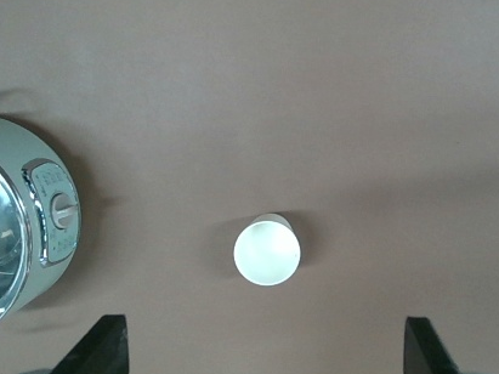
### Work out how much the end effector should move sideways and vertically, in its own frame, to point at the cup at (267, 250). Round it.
Left by 1 in, down by 3 in.

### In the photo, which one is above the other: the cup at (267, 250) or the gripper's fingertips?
The cup at (267, 250).

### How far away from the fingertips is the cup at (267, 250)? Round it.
15 in.

